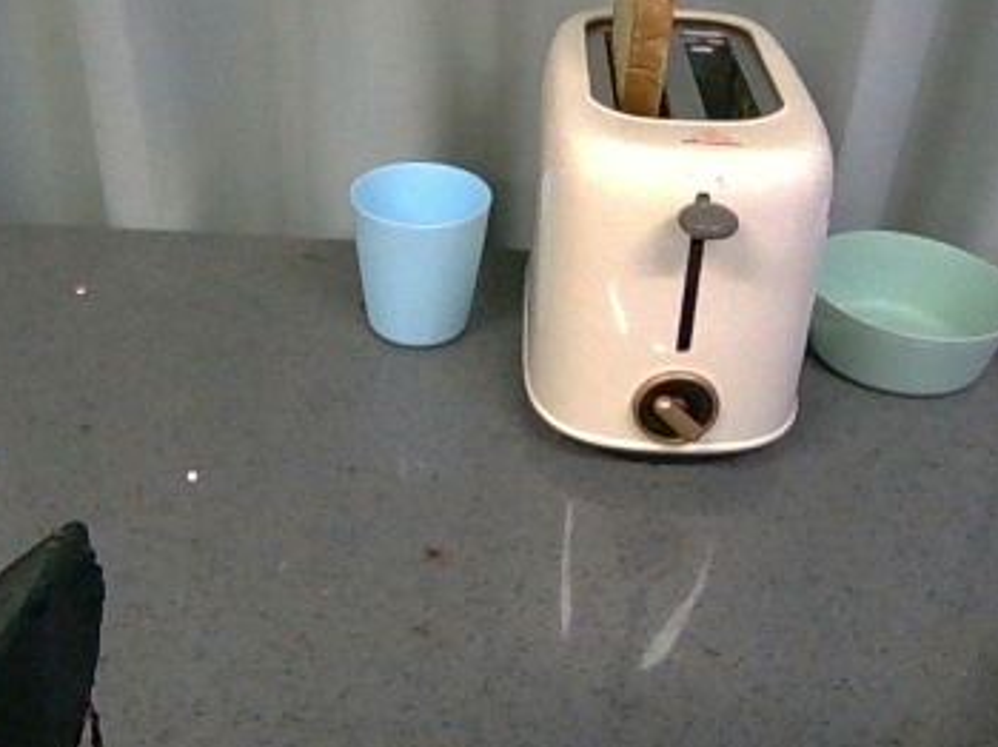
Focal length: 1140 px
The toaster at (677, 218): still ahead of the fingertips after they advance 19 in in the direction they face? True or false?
False.
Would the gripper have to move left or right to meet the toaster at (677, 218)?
Right, I think.
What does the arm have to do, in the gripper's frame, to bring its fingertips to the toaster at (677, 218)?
You'd move 3.2 in to the right, 5.2 in down and 14.3 in forward.
